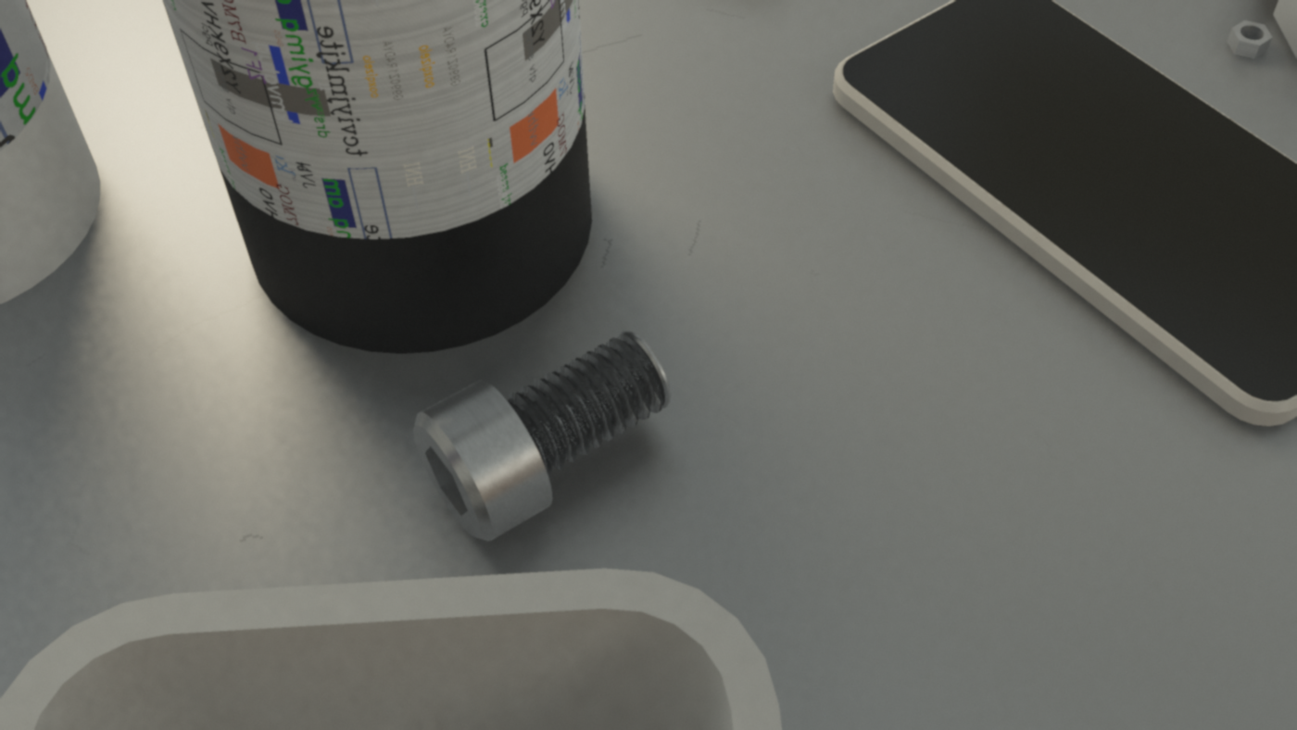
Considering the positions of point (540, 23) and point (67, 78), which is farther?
point (67, 78)

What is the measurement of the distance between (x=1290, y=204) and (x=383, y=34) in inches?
9.03

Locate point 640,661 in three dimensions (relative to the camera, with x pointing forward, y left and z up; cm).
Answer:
(21.9, 0.1, -4.5)

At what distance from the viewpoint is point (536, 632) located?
0.695 feet

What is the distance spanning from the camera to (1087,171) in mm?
373

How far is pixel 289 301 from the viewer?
349mm

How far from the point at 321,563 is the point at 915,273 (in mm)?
159

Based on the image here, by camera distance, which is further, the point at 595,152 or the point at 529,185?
the point at 595,152

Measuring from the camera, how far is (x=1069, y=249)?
14.01 inches

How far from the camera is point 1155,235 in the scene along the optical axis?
358mm

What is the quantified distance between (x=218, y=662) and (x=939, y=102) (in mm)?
252

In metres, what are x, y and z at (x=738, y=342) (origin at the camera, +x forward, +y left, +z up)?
(0.350, -0.022, 0.005)

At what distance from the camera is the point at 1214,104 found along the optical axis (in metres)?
0.400

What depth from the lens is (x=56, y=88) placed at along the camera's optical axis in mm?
358

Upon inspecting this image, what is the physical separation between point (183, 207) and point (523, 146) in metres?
0.114

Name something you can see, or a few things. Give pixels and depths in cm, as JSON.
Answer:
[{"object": "nut", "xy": [1249, 39], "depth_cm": 40.8}]

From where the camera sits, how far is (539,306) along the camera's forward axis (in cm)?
35.7

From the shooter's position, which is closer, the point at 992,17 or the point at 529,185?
the point at 529,185
